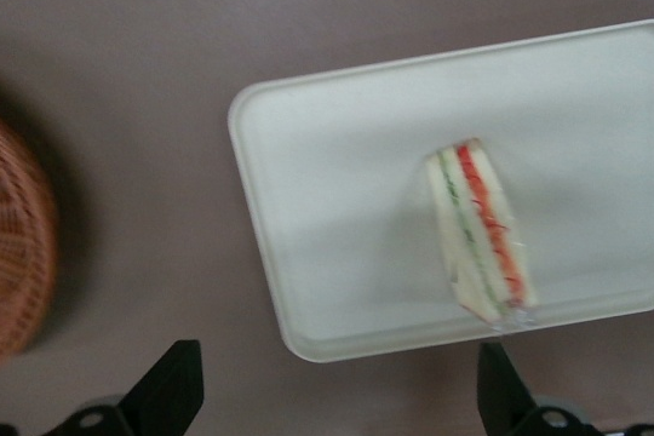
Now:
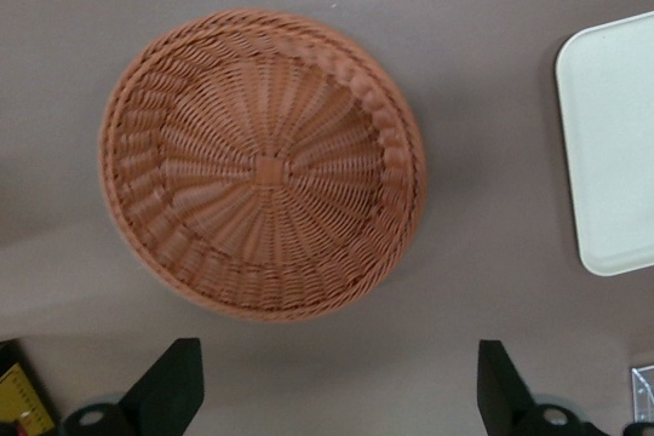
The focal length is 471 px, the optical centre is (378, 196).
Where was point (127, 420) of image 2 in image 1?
on the gripper
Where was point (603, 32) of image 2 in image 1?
[288, 89]
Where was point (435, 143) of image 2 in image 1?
[105, 197]
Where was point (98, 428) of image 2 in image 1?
on the gripper
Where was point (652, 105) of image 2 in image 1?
[355, 177]
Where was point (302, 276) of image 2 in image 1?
out of view
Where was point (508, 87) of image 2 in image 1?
[183, 142]
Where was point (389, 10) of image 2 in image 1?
[30, 41]
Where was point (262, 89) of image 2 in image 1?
out of view
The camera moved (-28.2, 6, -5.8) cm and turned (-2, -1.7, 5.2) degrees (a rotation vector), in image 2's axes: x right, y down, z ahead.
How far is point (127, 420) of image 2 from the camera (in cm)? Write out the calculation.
Same point in image 1: it moves with the camera, so can't triangulate
Depth by eye: about 10.8 cm
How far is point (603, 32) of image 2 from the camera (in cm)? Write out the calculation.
Same point in image 1: (288, 89)
Lens distortion: small
With the camera's turn undone = (288, 89) rotated by (2, 1.7, -5.2) degrees = (292, 80)
Shift in x = 292 - 603 = -311 px
Pixels from centre = 292 - 378 = -86 px
Depth = (focal length * move right - pixels from centre * move ahead) / shift = (471 * (-28.2) - (-86) * (-5.8)) / (-311) = (-13282.2 - 498.8) / (-311) = -13781 / (-311) = 44.3 cm
